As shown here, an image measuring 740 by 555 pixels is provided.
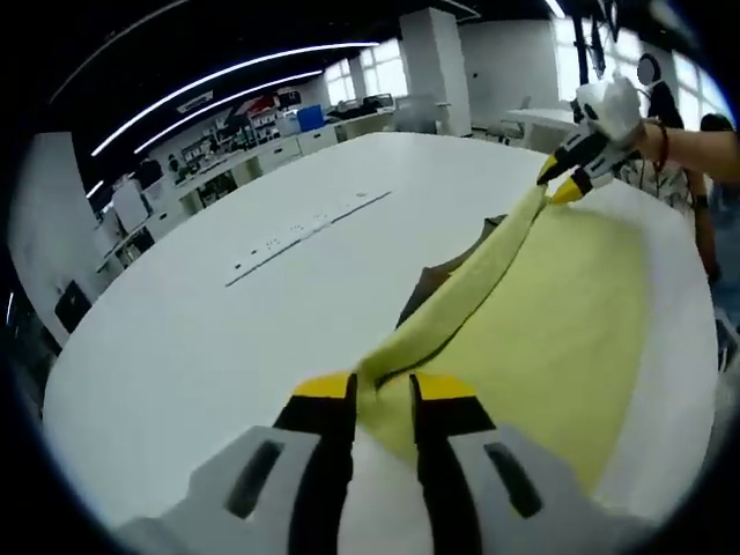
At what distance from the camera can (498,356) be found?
0.481 ft

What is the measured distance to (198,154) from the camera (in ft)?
13.238

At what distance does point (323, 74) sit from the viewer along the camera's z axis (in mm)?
5335

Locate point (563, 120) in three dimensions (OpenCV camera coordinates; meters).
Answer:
(1.402, -1.157, 1.201)

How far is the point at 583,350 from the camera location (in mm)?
131

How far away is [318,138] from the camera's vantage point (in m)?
2.016

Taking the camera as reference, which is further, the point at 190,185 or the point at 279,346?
the point at 190,185

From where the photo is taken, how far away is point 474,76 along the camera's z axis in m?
3.530

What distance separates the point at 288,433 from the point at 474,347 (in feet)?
0.440

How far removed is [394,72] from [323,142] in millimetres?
3972

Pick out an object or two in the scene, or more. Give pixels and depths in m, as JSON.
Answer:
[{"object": "yellow garment", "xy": [555, 325], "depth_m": 0.153}]

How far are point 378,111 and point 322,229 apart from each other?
104.97 inches

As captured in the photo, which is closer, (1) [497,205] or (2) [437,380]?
(2) [437,380]

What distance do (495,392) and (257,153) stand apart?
231.7 cm

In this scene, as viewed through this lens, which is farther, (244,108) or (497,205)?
(244,108)

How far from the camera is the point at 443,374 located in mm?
147

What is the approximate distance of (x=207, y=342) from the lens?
21.0 cm

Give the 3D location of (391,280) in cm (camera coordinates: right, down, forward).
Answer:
(1.0, 0.9, 23.5)
